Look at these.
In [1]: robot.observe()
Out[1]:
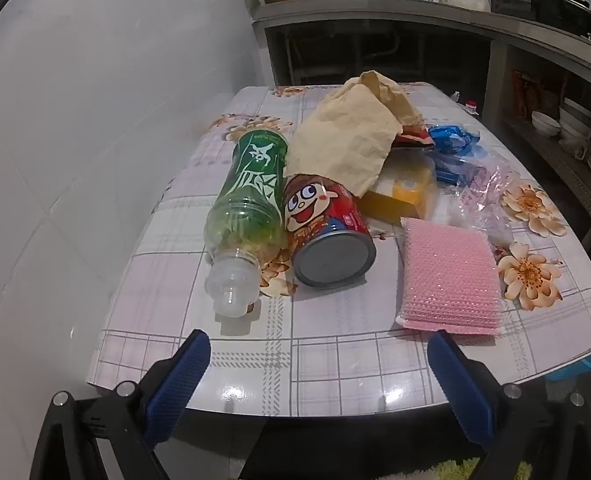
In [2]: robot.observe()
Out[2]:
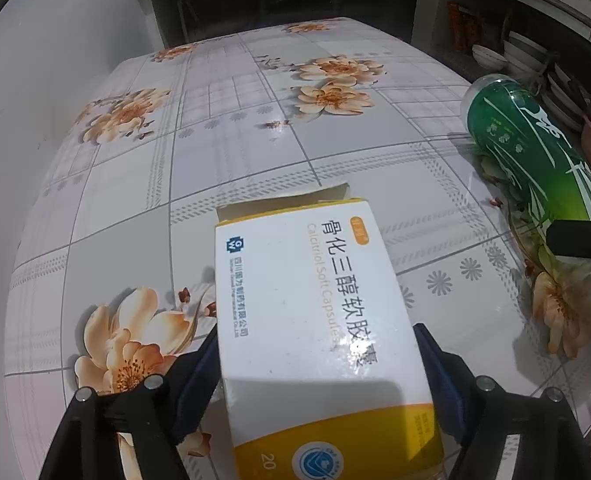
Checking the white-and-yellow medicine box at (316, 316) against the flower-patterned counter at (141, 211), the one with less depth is the white-and-yellow medicine box.
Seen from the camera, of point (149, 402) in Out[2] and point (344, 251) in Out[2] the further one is point (344, 251) in Out[2].
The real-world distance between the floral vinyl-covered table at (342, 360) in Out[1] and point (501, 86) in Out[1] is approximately 44.4 inches.
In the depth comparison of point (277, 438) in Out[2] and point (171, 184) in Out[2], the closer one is point (277, 438) in Out[2].
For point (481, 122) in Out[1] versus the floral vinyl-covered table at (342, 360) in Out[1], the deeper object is point (481, 122) in Out[1].
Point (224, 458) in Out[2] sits 3.5 inches from the camera.
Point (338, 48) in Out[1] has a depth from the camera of 46.4 inches.
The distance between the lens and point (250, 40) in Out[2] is 15.0 inches.
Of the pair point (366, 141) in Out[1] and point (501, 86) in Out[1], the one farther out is point (501, 86) in Out[1].
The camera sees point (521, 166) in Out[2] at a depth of 4.9 inches.
